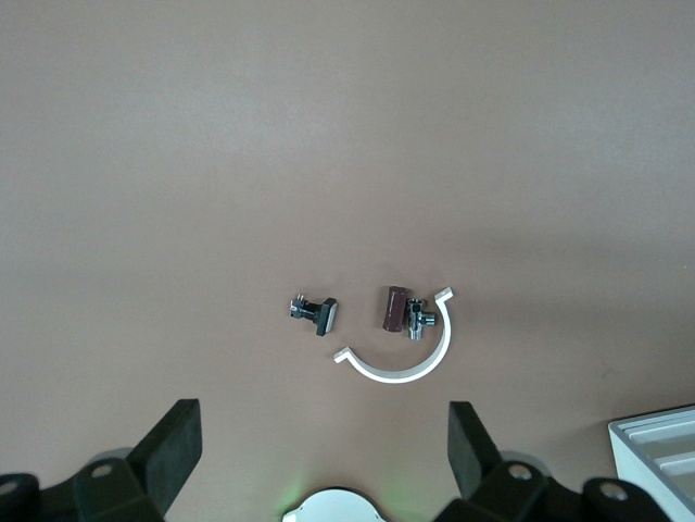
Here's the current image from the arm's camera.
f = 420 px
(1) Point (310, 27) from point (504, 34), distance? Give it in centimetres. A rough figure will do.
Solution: 25 cm
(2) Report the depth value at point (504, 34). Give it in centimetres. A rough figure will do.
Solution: 53 cm
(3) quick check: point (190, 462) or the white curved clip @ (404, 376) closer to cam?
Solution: point (190, 462)
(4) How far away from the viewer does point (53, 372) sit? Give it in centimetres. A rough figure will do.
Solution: 68 cm
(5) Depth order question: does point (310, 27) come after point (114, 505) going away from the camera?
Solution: yes
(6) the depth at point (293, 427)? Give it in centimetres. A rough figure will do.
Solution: 68 cm
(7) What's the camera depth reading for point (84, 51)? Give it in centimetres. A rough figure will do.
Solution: 57 cm
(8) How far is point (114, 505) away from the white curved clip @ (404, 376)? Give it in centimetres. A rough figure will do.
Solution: 56 cm
